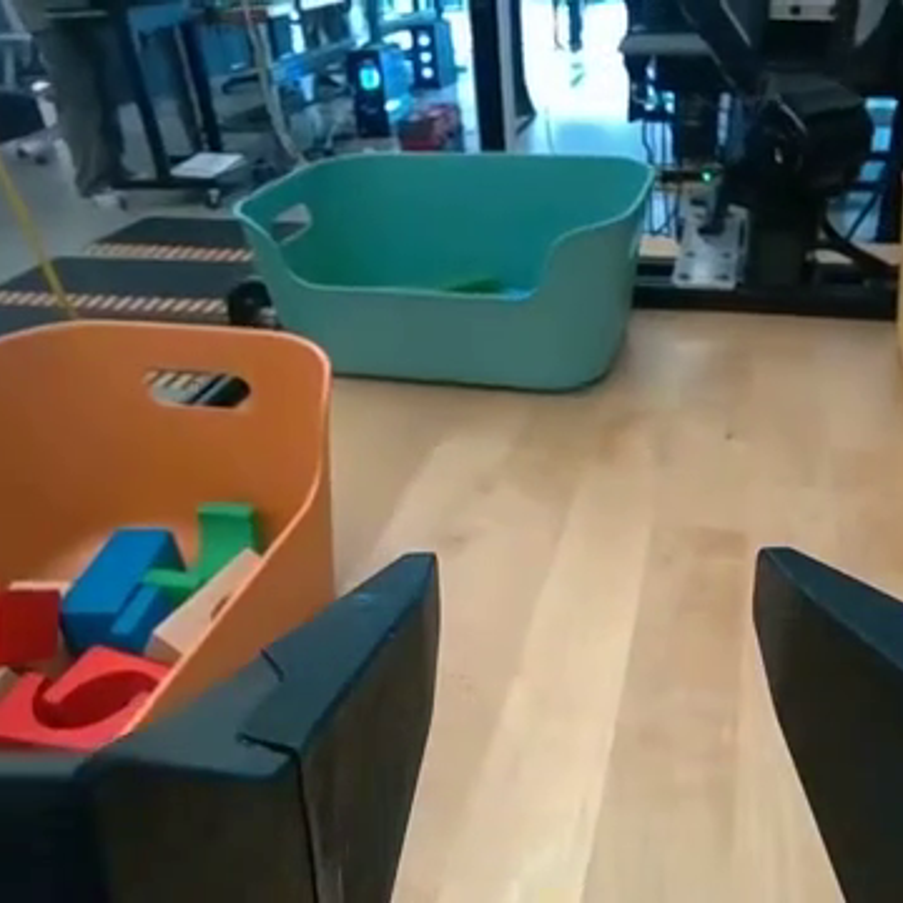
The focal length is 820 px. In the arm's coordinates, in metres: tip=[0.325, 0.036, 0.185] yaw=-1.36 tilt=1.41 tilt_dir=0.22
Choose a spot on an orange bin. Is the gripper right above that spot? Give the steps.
Orange bin: pixel (11, 477)
Spot straight below the gripper: below the image
Error right in the image ≈ -0.268 m
Error up in the image ≈ 0.253 m
Image right, in the arm's axes = (cos(yaw), sin(yaw)) = (cos(-1.36), sin(-1.36)) = (0.209, -0.978)
Image up, in the arm's axes = (-sin(yaw), cos(yaw)) = (0.978, 0.209)
Move = error right × image right + error up × image up = -0.268 × (0.209, -0.978) + 0.253 × (0.978, 0.209) = (0.191, 0.315) m
Target = tip + move = (0.325, 0.036) + (0.191, 0.315) = (0.516, 0.351) m
Length of the move = √(0.191² + 0.315²) = 0.368 m
Lined up (within 0.02 m)? 0.368 ≥ 0.02, so no
